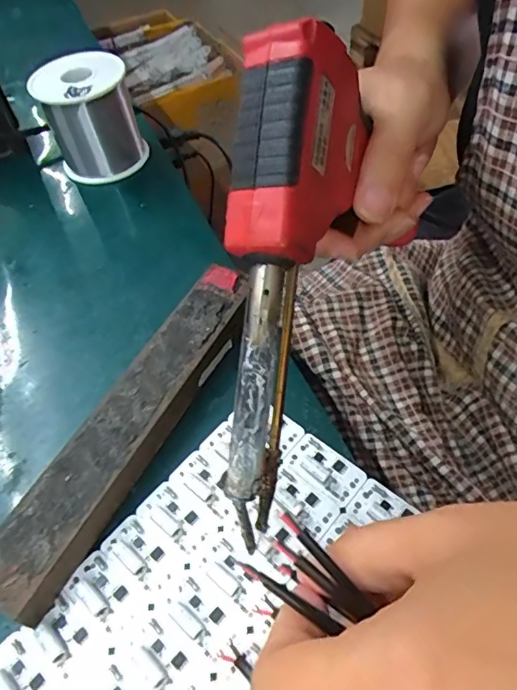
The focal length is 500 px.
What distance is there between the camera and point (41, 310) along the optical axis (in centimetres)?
30.3

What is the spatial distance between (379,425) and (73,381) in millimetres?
175

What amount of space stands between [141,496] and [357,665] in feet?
0.459

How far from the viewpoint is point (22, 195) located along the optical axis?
380 mm

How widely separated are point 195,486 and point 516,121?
0.213m

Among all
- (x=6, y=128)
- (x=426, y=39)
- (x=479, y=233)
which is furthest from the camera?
(x=6, y=128)

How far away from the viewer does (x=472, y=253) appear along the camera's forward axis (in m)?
0.324

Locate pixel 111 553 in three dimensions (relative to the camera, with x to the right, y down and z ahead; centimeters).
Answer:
(-6.2, 8.8, 21.1)

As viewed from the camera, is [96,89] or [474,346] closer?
[474,346]

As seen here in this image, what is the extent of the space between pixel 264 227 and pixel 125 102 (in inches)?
9.81

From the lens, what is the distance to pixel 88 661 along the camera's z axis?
18.8 cm

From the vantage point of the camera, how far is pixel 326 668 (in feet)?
0.366

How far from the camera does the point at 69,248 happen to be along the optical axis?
33.7cm

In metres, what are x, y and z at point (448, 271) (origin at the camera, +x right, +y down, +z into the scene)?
(0.134, -0.051, 0.353)

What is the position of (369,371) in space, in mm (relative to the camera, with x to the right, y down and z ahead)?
(71, 17, 320)

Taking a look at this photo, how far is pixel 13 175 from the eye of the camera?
0.409 m

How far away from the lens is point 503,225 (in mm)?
247

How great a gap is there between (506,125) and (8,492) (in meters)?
0.280

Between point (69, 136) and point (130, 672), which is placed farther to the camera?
point (69, 136)

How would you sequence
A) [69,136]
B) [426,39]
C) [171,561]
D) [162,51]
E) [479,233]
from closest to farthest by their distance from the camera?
[171,561]
[426,39]
[479,233]
[69,136]
[162,51]

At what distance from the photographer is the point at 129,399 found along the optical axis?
9.28 inches

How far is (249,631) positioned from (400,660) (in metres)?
0.104
